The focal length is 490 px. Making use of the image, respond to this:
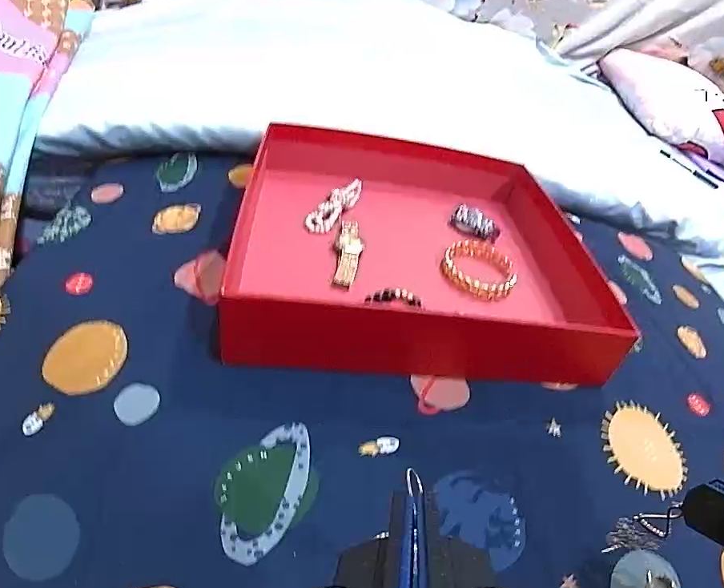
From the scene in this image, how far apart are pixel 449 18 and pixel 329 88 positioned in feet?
2.336

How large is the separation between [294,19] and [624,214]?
726 millimetres

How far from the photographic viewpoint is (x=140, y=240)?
33.2cm

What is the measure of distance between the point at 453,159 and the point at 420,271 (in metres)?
0.147

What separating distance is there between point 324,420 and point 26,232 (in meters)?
0.483

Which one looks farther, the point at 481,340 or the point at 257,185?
the point at 257,185

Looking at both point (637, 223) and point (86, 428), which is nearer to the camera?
point (86, 428)

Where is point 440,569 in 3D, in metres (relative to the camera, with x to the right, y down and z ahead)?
(0.014, 0.052, 0.082)

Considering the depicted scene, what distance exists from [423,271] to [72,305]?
0.796 feet

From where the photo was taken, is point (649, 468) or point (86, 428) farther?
point (649, 468)

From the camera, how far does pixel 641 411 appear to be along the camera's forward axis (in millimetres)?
288

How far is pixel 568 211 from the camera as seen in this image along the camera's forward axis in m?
0.515

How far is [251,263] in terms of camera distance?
12.85 inches

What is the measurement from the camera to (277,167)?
0.431 m

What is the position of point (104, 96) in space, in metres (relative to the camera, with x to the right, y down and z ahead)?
(-0.269, -0.214, 0.436)

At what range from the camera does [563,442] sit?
0.255 metres

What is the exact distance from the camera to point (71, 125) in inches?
15.46

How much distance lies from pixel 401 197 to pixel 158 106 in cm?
25.5

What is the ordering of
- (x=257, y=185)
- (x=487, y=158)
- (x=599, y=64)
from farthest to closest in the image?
1. (x=599, y=64)
2. (x=487, y=158)
3. (x=257, y=185)

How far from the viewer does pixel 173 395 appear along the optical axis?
23.7 cm

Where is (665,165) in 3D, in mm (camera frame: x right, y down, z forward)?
(529, -253, 743)

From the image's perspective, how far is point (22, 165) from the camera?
36.0cm

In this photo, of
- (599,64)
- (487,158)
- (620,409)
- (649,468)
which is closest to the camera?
(649,468)
